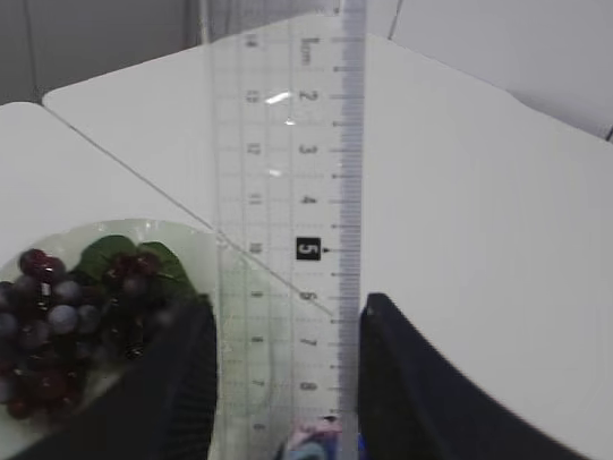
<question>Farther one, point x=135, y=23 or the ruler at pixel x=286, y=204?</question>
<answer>point x=135, y=23</answer>
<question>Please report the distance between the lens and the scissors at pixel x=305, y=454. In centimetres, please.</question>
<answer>approximately 12.3 centimetres</answer>
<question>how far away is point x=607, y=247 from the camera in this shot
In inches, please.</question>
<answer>approximately 25.1 inches</answer>
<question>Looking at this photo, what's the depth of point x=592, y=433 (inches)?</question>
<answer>approximately 17.8 inches</answer>
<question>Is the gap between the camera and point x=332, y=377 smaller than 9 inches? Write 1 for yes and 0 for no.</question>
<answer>1</answer>
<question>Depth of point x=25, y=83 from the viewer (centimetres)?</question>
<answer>approximately 106.8 centimetres</answer>
